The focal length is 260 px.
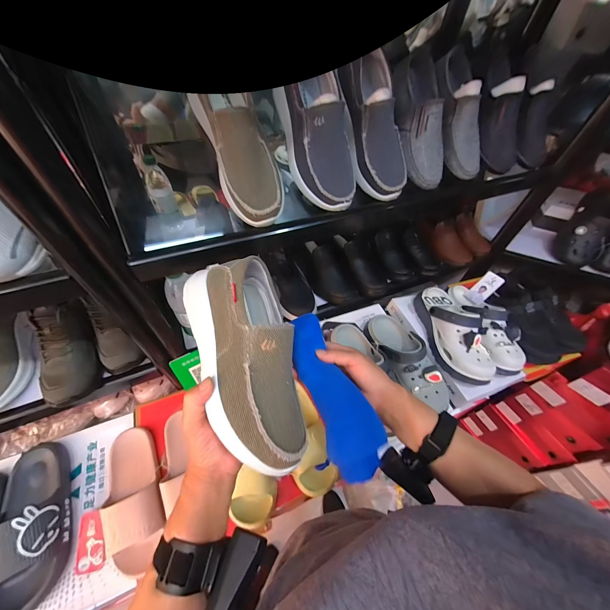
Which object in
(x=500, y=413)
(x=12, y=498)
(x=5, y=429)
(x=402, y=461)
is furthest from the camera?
(x=500, y=413)

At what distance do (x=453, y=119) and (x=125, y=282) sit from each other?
2.239 ft

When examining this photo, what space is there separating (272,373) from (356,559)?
0.562ft

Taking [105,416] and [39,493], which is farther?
[105,416]

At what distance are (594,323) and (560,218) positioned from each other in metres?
0.375

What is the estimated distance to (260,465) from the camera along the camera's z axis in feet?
0.874

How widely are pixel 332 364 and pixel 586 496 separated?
1.063 metres

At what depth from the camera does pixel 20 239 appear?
1.030 ft

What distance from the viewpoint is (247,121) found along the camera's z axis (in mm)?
369

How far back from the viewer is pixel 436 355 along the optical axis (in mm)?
600

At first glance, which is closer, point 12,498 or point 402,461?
point 402,461

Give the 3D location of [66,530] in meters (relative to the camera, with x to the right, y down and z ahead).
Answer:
(-0.430, 0.408, 0.465)

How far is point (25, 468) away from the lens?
52.0cm

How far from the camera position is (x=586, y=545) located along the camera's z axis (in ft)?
0.565

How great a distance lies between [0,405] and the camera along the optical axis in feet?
1.570

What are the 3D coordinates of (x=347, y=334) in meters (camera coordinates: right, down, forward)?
(0.106, 0.073, 0.638)

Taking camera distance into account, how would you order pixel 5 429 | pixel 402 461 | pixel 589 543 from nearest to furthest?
1. pixel 589 543
2. pixel 402 461
3. pixel 5 429

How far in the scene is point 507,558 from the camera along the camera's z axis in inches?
6.91

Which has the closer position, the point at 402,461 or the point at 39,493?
the point at 402,461

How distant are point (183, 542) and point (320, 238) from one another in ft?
2.276

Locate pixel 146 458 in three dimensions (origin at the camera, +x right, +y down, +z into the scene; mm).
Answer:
(-336, 324, 544)

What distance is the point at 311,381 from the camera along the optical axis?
1.124ft

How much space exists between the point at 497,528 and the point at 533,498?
0.309 ft
